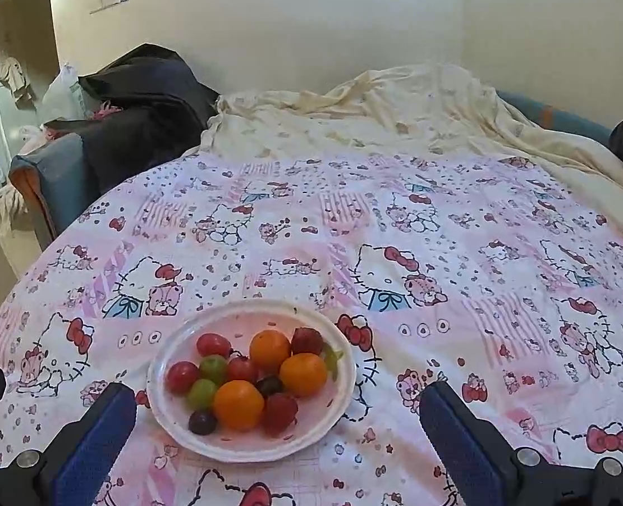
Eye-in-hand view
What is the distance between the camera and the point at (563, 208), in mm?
625 millimetres
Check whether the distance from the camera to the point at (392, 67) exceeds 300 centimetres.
nope
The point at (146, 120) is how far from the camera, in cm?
96.4 centimetres
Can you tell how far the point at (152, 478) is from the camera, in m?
0.217 metres
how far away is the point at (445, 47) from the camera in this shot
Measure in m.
1.459 metres
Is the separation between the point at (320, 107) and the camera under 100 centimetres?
nope
